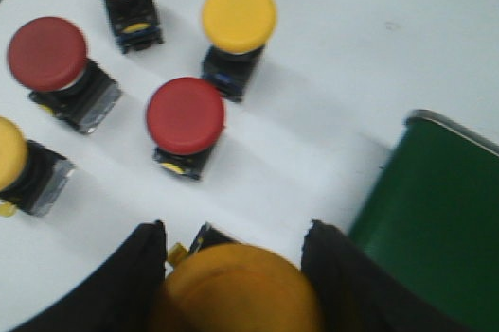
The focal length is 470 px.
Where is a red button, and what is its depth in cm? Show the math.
Location: (48, 49)
Opposite edges: (8, 54), (86, 54)
Size in the image = 86 - 8 = 78 px
Real size ≈ 3.6 cm
Depth = focal length · real size / size in the image = 470 · 3.6 / 78 = 21.7 cm
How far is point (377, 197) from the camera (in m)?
0.223
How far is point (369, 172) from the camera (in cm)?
29.1
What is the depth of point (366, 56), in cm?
30.9
